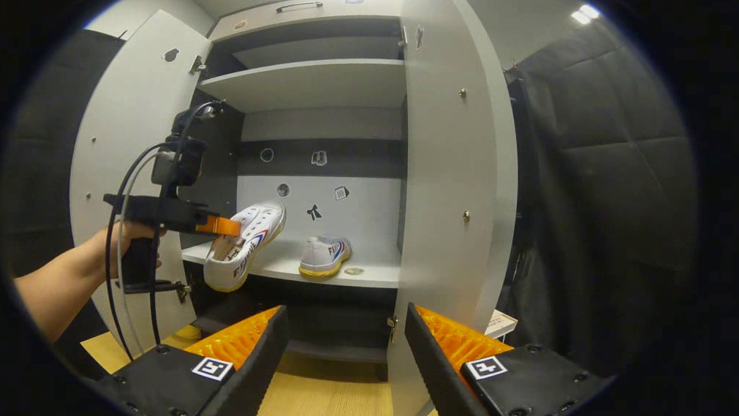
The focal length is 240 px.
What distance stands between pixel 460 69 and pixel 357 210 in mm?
542

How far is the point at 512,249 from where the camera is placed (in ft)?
3.060

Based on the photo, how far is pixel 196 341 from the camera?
399 millimetres

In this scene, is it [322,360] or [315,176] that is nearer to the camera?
[322,360]

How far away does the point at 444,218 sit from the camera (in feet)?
0.617

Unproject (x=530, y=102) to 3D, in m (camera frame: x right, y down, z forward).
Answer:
(0.777, -0.561, 0.803)

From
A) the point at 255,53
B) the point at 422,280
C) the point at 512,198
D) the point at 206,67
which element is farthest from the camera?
the point at 255,53

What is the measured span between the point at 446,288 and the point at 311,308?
20.07 inches

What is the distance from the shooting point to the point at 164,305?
0.296 metres

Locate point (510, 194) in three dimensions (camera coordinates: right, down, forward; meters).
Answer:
(0.075, -0.008, 0.107)

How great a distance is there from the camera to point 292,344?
1.270 feet

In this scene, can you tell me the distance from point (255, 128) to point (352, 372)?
2.690ft

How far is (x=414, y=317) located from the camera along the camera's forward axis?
12.6 cm

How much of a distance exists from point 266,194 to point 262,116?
0.283 m

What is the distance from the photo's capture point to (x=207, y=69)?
1.205 feet

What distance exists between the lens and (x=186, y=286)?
37.4cm

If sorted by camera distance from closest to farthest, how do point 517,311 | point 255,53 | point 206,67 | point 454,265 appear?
point 454,265
point 206,67
point 255,53
point 517,311

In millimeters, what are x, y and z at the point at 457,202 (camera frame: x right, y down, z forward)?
(64, -5, 162)

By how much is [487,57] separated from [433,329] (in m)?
0.185

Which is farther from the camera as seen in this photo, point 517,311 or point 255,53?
point 517,311

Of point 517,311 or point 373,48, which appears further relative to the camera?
point 517,311

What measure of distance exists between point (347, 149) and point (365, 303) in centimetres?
49.6

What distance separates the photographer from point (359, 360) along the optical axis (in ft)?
1.187
